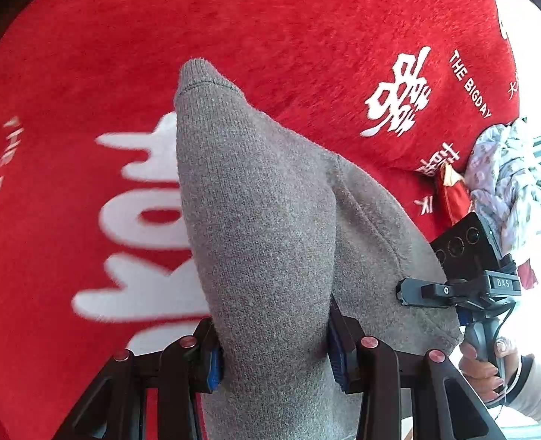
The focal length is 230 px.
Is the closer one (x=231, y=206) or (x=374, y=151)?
(x=231, y=206)

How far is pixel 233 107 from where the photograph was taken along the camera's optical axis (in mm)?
97

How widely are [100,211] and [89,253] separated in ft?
0.140

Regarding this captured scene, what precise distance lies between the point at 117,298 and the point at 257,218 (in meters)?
0.154

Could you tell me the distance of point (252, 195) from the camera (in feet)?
0.297

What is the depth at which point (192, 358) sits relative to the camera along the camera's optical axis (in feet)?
0.229

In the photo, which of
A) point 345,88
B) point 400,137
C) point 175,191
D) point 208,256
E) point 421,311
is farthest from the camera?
point 400,137

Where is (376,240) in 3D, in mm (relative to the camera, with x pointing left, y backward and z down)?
(-78, -158, 15)

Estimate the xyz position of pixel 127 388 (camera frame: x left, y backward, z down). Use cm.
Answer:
(4.7, -4.9, 5.3)

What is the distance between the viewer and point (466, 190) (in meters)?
0.518

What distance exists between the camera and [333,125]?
355 mm

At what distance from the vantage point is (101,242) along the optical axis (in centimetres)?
16.8

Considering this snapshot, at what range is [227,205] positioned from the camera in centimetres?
8.8

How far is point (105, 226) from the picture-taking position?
17.5cm

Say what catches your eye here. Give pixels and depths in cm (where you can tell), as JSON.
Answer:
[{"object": "patterned cloth", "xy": [509, 178]}, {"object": "red blanket", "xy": [91, 59]}, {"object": "grey knit", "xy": [263, 223], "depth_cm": 9.0}]

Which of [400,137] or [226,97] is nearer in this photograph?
[226,97]

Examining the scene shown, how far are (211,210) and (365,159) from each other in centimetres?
45.1

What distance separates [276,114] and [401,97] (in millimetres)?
227
